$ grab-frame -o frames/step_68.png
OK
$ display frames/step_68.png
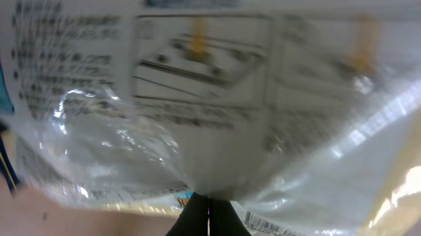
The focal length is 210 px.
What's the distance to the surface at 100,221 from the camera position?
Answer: The range from the camera to the surface at 100,221 is 0.202 m.
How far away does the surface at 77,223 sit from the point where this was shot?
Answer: The estimated depth of the surface at 77,223 from the camera is 0.226 m.
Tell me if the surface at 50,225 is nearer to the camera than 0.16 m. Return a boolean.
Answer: false
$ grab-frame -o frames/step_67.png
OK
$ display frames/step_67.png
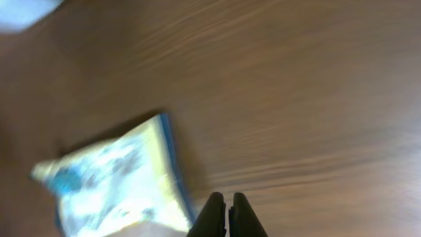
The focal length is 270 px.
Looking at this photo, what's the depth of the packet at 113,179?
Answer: By my estimate, the packet at 113,179 is 0.325 m from the camera.
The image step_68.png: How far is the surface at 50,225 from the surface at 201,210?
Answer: Measured point to point, the surface at 50,225 and the surface at 201,210 are 0.290 m apart.
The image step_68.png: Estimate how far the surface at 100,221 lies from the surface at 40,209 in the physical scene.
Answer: The distance of the surface at 40,209 from the surface at 100,221 is about 0.104 m.
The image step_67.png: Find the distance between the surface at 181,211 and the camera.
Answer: The camera is separated from the surface at 181,211 by 0.317 m.
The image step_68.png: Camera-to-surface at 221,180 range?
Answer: The z-distance from the camera to the surface at 221,180 is 0.098 m.
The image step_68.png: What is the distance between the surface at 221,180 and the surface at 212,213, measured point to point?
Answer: The surface at 212,213 lies at a distance from the surface at 221,180 of about 0.029 m.
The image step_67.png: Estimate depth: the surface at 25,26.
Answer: The distance from the camera to the surface at 25,26 is 0.342 m.
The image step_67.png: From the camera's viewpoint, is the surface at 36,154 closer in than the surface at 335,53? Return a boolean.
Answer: false
